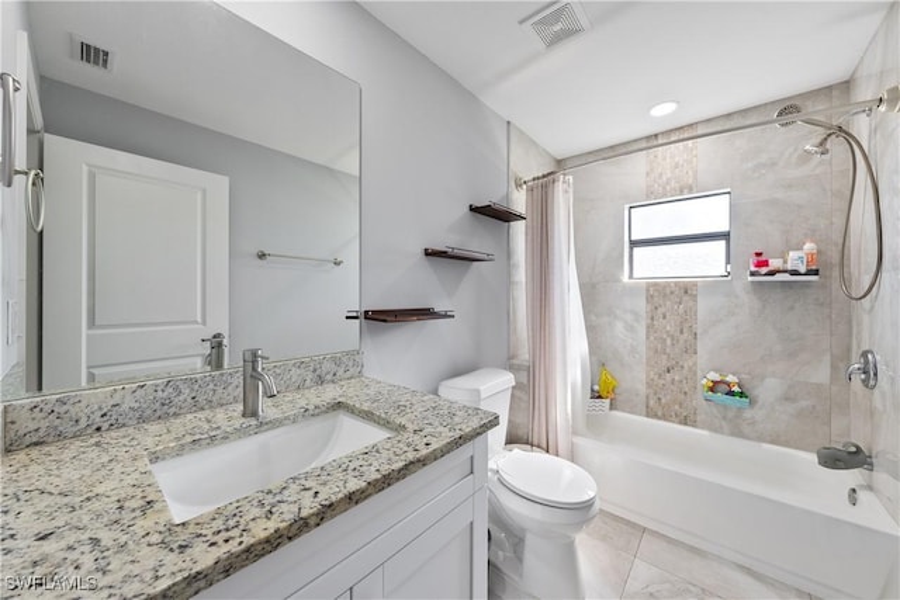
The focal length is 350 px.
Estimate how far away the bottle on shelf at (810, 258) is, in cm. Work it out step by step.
Edge pixels: (808, 240), (813, 270)
Real span ≈ 16.4 cm
Span in pixels = √((813 - 808)² + (270 - 240)²) = 30 px
Distance from the camera = focal length × real span / span in pixels = 350 × 16.4 / 30 = 191.3 cm
